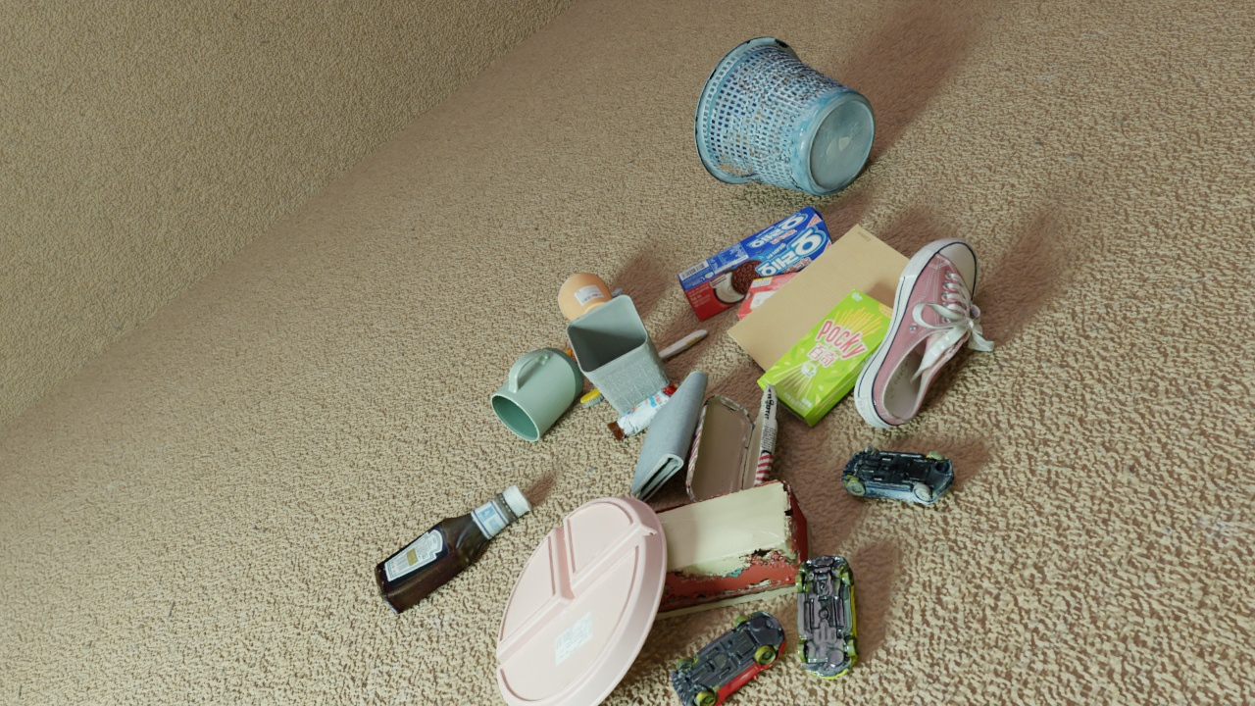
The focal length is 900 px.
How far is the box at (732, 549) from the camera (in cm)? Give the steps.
Opposite edges: (667, 561), (807, 530)
Real size ≈ 13.4 cm
Size in the image = √((807 - 667)² + (561 - 530)²) = 143 px
Depth = focal length · real size / size in the image = 900 · 13.4 / 143 = 84.3 cm
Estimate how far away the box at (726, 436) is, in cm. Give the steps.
Opposite edges: (773, 386), (691, 500)
Real size ≈ 14.5 cm
Size in the image = √((773 - 691)² + (500 - 386)²) = 140 px
Depth = focal length · real size / size in the image = 900 · 14.5 / 140 = 93.2 cm
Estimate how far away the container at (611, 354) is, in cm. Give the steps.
Opposite edges: (594, 308), (640, 403)
Real size ≈ 12.9 cm
Size in the image = √((640 - 594)² + (403 - 308)²) = 106 px
Depth = focal length · real size / size in the image = 900 · 12.9 / 106 = 109.5 cm
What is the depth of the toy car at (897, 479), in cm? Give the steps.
Opposite edges: (842, 471), (953, 480)
Real size ≈ 10.3 cm
Size in the image = √((953 - 842)² + (480 - 471)²) = 111 px
Depth = focal length · real size / size in the image = 900 · 10.3 / 111 = 83.5 cm
